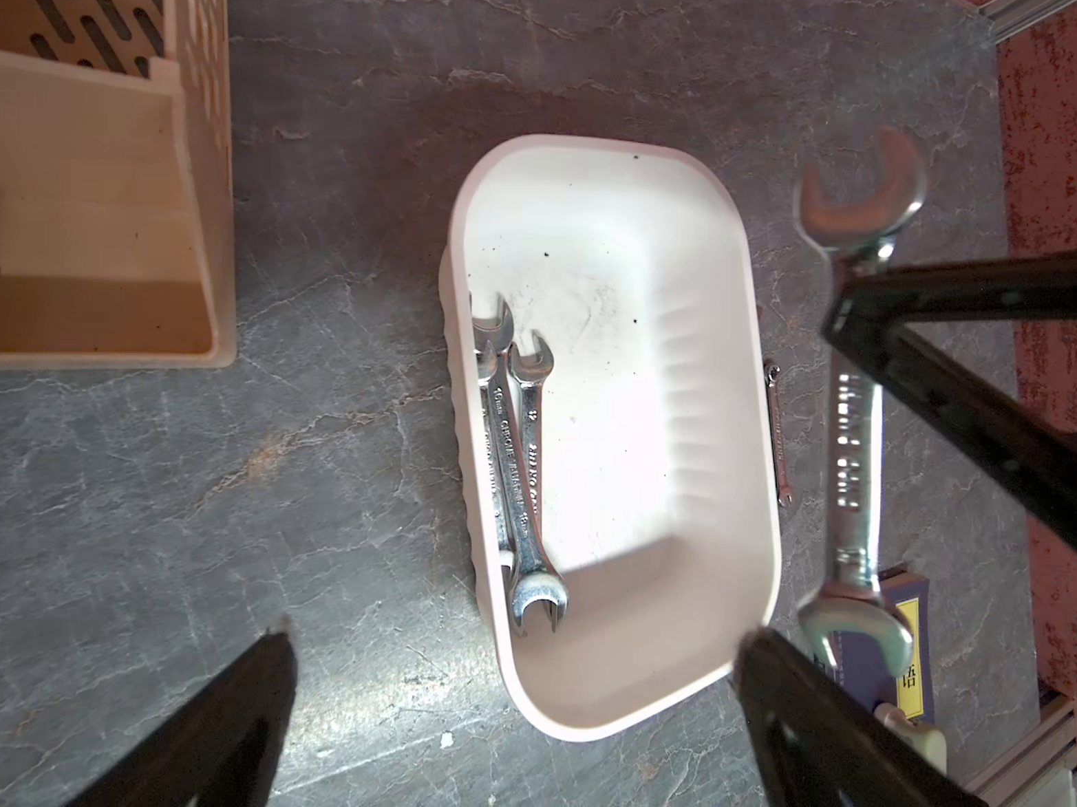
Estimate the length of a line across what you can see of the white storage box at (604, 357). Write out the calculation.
Actual size ≈ 24.4 cm
Opposite edges: (579, 138), (646, 717)
Size in the image = √((646 - 579)² + (717 - 138)²) = 583 px
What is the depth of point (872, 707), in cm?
36.6
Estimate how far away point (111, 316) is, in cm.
18.3
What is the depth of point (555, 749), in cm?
26.5
